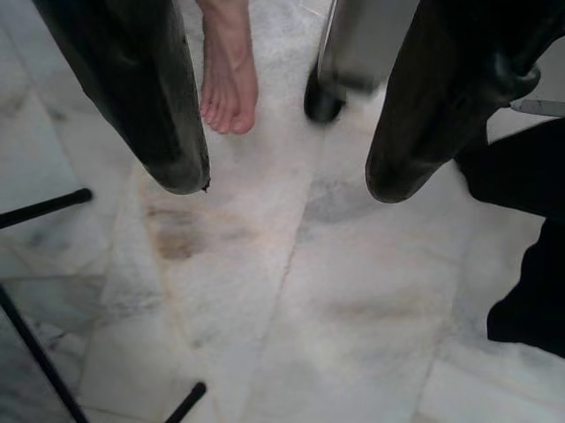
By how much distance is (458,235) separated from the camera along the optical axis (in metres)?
0.623

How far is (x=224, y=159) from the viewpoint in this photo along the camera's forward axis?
629 mm

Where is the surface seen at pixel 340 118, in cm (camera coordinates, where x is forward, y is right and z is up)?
(62.4, 10.8, 17.9)

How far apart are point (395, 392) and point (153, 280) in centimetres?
50.6

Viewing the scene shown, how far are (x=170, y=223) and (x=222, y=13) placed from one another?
0.368m

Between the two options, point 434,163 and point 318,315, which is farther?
point 318,315

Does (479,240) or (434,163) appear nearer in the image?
(434,163)

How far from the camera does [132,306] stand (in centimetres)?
68.2

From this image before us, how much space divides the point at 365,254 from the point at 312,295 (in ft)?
0.408

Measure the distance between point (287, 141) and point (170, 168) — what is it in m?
0.555

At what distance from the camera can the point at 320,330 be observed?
660 millimetres

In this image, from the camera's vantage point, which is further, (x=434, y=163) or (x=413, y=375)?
(x=413, y=375)

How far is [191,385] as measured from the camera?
0.693 meters

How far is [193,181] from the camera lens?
91 millimetres

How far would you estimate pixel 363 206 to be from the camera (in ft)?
2.071

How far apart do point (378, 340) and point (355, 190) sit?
28.4cm

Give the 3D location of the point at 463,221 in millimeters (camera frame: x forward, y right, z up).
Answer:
(619, 327, -5)

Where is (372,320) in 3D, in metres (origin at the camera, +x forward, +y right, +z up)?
(0.652, 0.172, -0.189)

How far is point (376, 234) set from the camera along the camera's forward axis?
2.082 feet

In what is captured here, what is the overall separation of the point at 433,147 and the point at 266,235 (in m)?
0.576

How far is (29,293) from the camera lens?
70.3 centimetres
